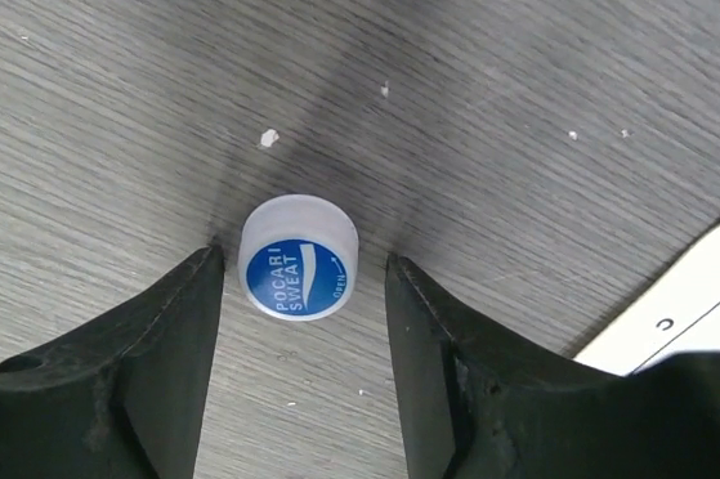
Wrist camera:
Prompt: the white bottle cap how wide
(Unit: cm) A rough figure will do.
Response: 3

